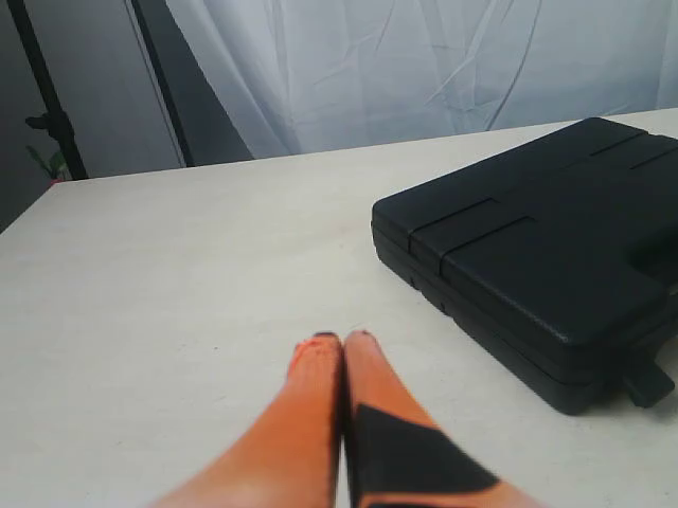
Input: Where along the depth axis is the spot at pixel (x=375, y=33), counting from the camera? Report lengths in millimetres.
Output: 737
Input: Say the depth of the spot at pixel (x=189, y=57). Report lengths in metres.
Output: 0.896
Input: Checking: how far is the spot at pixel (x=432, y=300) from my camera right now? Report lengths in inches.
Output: 16.0
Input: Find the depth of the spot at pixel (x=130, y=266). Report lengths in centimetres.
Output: 53.0
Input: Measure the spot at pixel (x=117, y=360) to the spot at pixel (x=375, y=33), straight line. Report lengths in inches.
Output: 21.6
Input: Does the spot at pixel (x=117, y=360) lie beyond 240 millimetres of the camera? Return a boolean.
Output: true
